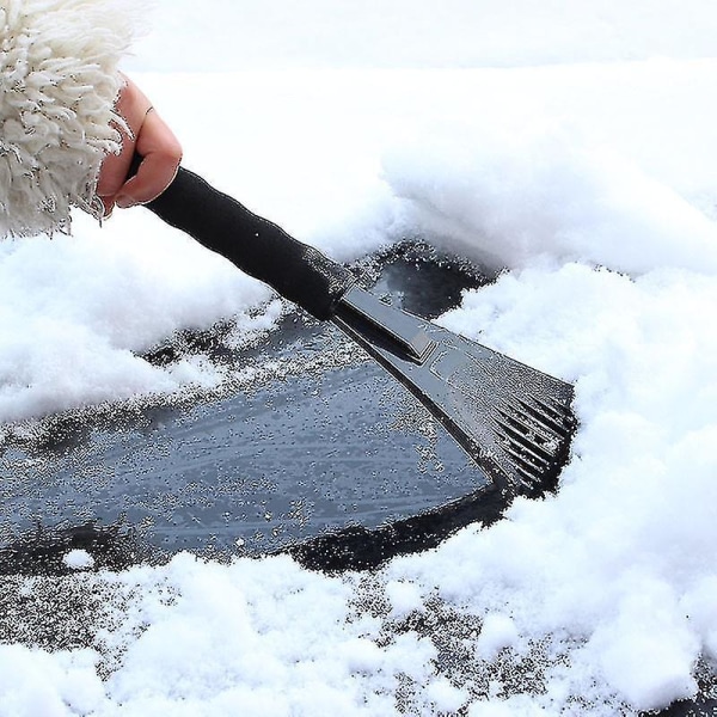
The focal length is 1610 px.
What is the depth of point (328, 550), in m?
0.727
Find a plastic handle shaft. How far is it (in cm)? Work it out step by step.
Pixel: (253, 244)
Opposite edges: (165, 191), (339, 299)
Span in the image = sqrt((339 - 165)**2 + (299 - 191)**2) = 205 px
Real span ~ 9.3 cm
Depth = focal length * real span / span in the image = 1610 * 9.3 / 205 = 73.0 cm
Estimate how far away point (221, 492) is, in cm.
75.6
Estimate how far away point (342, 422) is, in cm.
80.0
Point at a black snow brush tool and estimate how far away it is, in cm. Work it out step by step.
Pixel: (397, 339)
Opposite edges: (135, 167), (565, 458)
Span in the image = sqrt((565 - 135)**2 + (458 - 167)**2) = 519 px
Real span ~ 24.6 cm
Depth = focal length * real span / span in the image = 1610 * 24.6 / 519 = 76.3 cm
